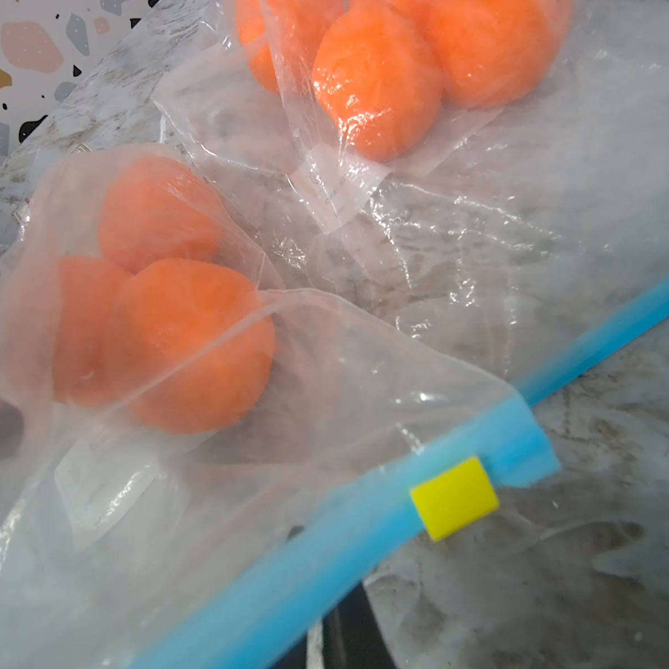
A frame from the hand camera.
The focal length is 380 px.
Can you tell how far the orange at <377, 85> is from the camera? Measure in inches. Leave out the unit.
7.0
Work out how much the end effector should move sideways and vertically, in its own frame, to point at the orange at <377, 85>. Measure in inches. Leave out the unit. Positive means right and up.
[1.1, 4.2]
